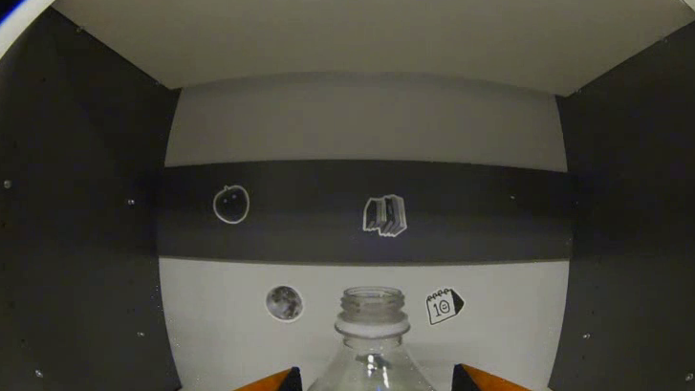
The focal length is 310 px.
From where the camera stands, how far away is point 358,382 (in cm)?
10.0

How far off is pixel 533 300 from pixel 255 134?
1.296 ft

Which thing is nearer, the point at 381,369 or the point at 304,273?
the point at 381,369

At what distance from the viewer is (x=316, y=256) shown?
31.6cm

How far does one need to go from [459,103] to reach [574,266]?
10.47 inches

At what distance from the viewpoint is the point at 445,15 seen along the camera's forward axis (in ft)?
0.718

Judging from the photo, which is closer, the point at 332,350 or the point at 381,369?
the point at 381,369

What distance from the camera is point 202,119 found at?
13.56 inches

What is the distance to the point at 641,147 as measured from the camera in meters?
0.186

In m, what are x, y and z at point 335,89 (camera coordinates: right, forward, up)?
(-0.017, 0.343, 0.141)

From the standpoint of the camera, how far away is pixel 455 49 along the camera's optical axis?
27.2 centimetres

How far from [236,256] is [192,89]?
0.255 metres

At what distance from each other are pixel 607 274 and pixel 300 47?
0.418 m

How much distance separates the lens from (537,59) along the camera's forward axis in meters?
0.255

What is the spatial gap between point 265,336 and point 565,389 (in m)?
0.383

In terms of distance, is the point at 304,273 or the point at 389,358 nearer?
the point at 389,358

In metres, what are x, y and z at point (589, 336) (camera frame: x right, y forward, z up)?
(0.268, 0.231, -0.169)

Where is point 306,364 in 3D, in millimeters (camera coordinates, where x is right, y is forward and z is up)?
(-53, 300, -213)

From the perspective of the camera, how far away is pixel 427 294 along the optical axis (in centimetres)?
30.7

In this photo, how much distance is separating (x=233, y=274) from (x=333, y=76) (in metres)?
0.279

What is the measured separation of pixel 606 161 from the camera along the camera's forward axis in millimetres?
244
